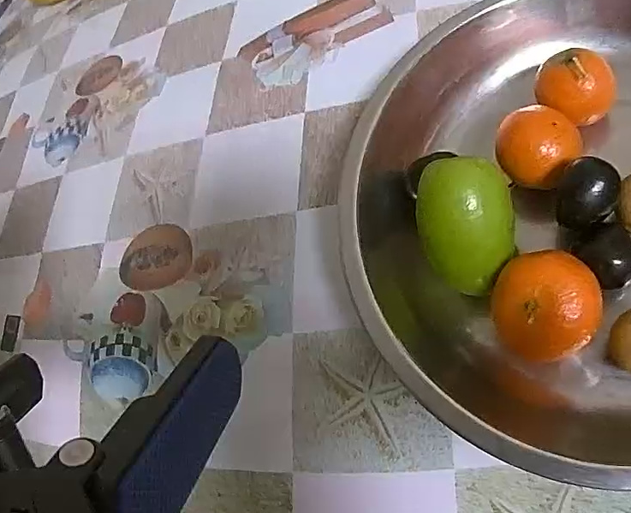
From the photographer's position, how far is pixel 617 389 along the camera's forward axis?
6.64 inches

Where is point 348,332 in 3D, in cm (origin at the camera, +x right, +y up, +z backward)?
(1.3, -3.2, -22.3)

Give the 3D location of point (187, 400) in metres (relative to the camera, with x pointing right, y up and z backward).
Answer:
(-0.025, -0.027, -0.096)

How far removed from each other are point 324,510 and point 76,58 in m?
0.42

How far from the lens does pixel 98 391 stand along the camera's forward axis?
0.27 metres

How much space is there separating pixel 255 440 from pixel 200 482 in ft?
0.12

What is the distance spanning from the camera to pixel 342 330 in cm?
22.5

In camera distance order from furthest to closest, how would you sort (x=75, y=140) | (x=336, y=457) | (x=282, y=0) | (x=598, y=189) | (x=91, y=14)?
(x=91, y=14) > (x=75, y=140) > (x=282, y=0) > (x=336, y=457) > (x=598, y=189)

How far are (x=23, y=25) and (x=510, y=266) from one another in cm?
63.4

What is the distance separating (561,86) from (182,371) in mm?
187

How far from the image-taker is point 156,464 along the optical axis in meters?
0.08

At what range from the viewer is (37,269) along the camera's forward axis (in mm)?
328

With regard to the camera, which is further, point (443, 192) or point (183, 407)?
point (443, 192)

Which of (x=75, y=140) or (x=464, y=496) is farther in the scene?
(x=75, y=140)

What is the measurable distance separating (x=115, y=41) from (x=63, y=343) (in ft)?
0.85

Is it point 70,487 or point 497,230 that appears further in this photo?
point 497,230

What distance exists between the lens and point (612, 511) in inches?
5.88

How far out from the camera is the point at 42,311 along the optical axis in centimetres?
30.9

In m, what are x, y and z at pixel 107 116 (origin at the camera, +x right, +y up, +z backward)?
(-0.160, 0.096, -0.362)

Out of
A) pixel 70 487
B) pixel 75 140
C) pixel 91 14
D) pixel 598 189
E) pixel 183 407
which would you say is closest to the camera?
pixel 70 487

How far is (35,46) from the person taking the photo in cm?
47.8

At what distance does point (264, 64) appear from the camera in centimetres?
31.4

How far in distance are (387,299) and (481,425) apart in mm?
59
